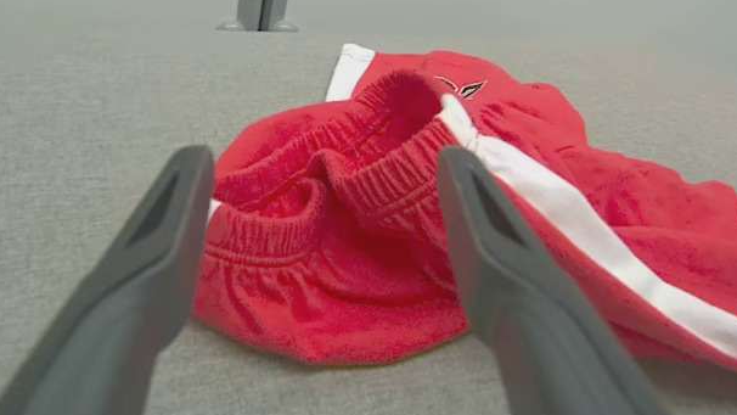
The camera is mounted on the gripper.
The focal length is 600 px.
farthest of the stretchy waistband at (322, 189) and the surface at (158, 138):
the surface at (158, 138)
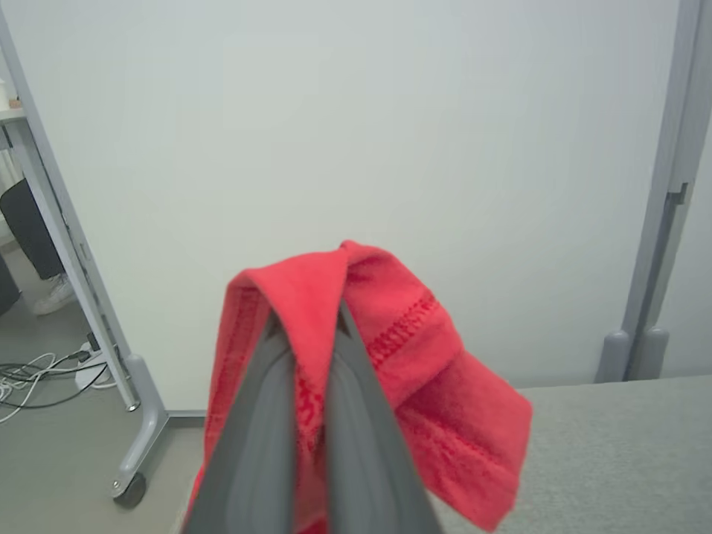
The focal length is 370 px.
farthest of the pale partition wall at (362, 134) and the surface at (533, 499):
the pale partition wall at (362, 134)
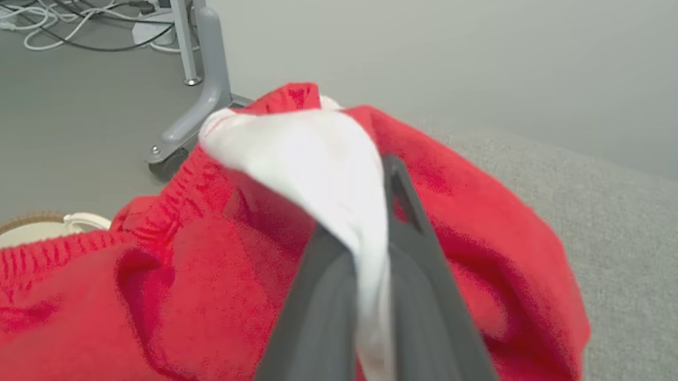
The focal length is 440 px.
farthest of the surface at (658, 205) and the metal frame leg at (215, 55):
the metal frame leg at (215, 55)
